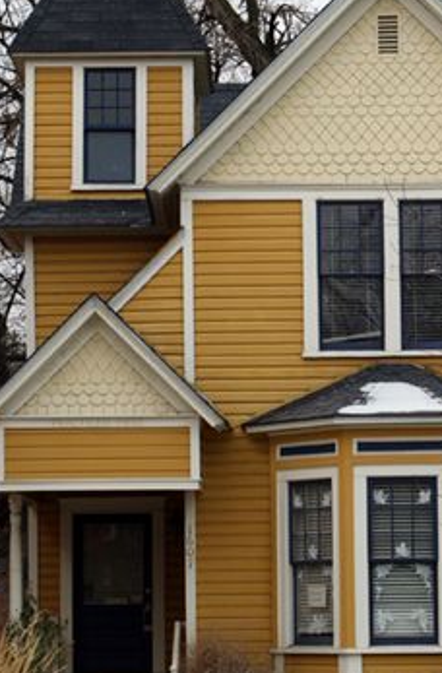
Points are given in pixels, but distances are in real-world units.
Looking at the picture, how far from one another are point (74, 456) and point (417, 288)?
4.56 m

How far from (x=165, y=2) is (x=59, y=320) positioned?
14.3 feet

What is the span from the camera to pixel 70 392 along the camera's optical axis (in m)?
21.1

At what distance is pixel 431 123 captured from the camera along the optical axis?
22557mm

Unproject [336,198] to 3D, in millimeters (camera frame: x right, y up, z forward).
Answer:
(1348, 1606, 22528)

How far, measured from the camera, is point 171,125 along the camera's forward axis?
24.5m

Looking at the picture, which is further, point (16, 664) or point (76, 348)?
point (76, 348)

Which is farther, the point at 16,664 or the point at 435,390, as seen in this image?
the point at 435,390

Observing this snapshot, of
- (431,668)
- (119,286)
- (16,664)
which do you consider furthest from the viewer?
(119,286)

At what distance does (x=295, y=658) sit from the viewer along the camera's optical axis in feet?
70.0

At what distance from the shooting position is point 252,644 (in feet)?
71.9

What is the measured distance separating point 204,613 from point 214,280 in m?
3.87

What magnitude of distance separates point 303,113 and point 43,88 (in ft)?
12.4

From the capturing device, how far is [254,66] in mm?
38499

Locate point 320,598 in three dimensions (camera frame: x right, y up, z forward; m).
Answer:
(1.11, -2.92, 21.33)

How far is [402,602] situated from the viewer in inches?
823

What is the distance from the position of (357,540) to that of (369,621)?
0.90 metres

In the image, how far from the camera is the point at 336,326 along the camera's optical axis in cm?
2251

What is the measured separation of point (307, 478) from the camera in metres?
21.4

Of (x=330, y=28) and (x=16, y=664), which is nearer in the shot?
(x=16, y=664)

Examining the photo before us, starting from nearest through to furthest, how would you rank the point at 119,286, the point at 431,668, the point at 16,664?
the point at 16,664
the point at 431,668
the point at 119,286

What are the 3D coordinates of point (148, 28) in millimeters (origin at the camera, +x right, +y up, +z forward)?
(-921, 3917, 24738)

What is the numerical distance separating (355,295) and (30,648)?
657 cm
